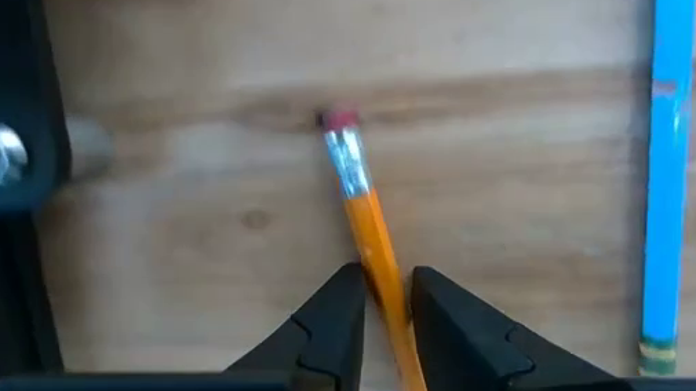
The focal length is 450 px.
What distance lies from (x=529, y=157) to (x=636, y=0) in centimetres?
3.9

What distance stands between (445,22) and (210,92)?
0.181 ft

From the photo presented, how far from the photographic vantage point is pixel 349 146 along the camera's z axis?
10.2cm

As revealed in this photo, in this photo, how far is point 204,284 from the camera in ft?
0.365

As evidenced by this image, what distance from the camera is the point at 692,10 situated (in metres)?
0.092

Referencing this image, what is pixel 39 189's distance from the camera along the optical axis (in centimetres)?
8.7

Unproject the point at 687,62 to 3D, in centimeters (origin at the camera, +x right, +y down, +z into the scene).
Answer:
(7.2, -2.8, 9.3)

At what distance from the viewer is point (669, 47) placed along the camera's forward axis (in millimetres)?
94

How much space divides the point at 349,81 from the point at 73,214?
0.075 m

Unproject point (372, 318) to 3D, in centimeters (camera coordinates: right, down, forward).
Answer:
(0.6, 3.1, 11.0)

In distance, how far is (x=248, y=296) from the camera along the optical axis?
11.1cm

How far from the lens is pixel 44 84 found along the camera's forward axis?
0.086 metres

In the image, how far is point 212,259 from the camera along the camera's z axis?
0.362 feet

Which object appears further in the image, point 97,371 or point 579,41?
point 97,371

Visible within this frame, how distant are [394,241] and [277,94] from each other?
44 millimetres

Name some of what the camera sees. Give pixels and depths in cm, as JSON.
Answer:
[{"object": "blue pencil", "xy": [666, 164], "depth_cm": 9.8}, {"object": "orange pencil", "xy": [368, 226], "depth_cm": 10.3}]
